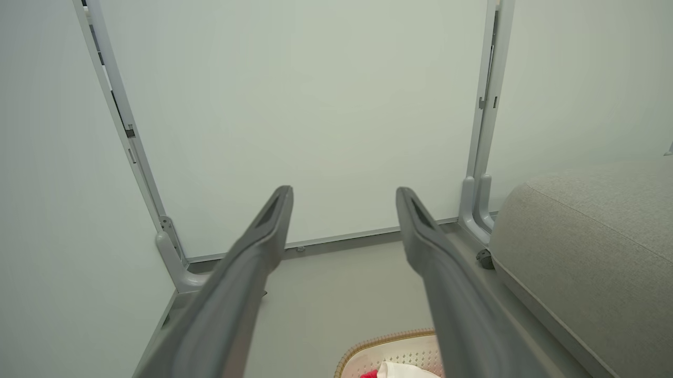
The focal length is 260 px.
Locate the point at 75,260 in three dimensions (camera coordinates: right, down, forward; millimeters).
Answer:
(-414, 127, 385)

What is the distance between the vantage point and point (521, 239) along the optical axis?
57.3cm

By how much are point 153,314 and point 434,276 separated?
2.346 ft

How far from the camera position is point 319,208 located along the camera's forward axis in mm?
810

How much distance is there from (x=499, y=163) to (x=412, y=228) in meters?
0.947

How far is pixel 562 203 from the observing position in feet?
1.659

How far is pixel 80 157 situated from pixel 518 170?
117.7 centimetres

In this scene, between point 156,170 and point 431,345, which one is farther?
point 156,170

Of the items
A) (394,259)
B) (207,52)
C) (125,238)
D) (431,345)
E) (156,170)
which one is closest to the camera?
(431,345)

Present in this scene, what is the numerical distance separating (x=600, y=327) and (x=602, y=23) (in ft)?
2.914

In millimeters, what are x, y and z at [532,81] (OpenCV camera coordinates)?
(605, -309, 770)

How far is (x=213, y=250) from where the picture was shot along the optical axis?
0.803 meters

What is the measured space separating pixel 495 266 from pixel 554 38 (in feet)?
2.280

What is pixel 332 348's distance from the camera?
59.6 centimetres

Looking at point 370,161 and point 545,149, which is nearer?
point 370,161

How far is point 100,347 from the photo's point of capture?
1.329 feet

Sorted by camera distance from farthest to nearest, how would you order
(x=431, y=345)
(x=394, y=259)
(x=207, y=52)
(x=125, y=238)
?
(x=394, y=259) > (x=207, y=52) > (x=125, y=238) > (x=431, y=345)

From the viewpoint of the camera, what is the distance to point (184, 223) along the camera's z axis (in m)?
0.751

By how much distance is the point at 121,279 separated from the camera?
0.480m

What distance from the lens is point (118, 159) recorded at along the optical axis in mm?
510

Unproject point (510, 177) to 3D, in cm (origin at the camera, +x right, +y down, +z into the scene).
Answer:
(61.6, -1.2, 89.6)

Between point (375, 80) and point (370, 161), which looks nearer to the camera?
point (375, 80)

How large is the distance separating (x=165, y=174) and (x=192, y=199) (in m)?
0.099
